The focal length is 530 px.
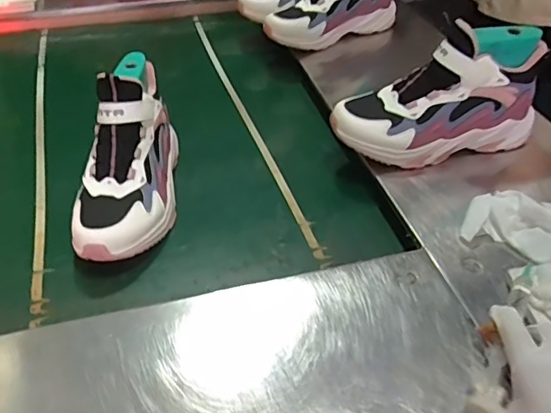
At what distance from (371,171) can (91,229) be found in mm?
358

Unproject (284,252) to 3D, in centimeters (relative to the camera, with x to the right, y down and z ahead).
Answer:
(1.1, 5.5, 62.8)

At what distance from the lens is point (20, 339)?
0.499 metres

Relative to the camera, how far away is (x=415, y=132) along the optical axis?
66.6cm

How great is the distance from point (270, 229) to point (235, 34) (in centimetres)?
57.0

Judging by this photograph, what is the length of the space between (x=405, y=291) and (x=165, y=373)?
24.6cm

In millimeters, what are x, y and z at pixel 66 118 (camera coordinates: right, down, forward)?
(-461, -195, 1142)

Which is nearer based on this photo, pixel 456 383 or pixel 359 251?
pixel 456 383

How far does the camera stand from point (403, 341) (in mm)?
494

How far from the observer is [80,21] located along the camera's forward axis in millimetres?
1082

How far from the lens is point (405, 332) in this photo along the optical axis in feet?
1.648

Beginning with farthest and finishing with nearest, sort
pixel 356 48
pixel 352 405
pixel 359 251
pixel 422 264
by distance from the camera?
pixel 356 48 → pixel 359 251 → pixel 422 264 → pixel 352 405

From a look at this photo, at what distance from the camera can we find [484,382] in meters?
0.447

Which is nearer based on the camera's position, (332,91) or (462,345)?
(462,345)

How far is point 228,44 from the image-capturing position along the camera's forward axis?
1.072 m

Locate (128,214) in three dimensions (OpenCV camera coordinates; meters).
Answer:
(-0.165, 0.009, 0.587)

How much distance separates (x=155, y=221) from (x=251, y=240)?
0.117 metres

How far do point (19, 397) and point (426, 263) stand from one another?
40.9 cm

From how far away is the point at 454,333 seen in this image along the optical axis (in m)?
0.504

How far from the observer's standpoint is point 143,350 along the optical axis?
1.591ft

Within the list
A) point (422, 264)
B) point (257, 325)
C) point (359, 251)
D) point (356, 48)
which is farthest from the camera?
point (356, 48)

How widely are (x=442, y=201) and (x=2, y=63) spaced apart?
0.997 meters

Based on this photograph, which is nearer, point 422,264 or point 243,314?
point 243,314
